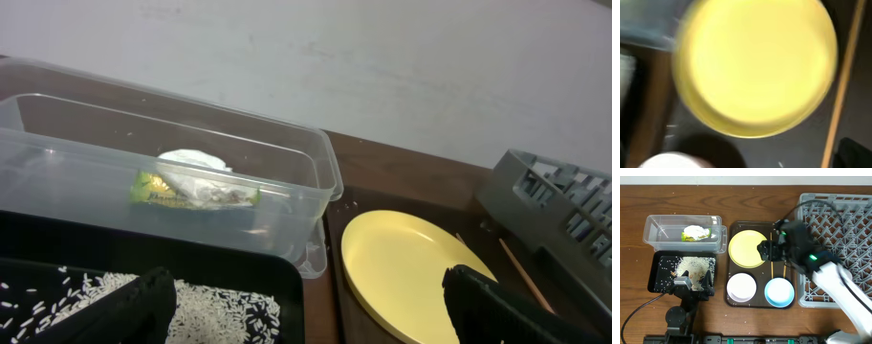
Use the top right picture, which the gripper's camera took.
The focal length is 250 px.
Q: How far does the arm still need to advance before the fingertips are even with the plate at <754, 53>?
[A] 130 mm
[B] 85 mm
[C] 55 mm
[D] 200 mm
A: [D]
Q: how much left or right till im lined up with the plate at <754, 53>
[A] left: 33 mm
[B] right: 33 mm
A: [B]
